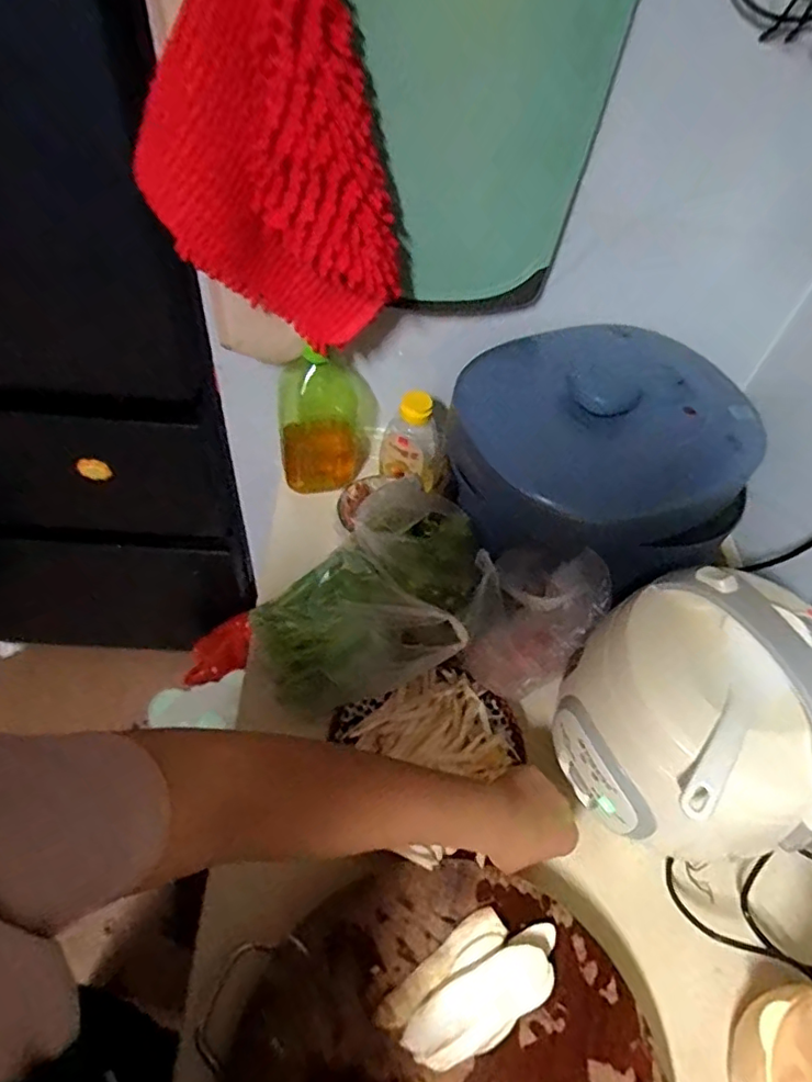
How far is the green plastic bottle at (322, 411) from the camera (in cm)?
77.5
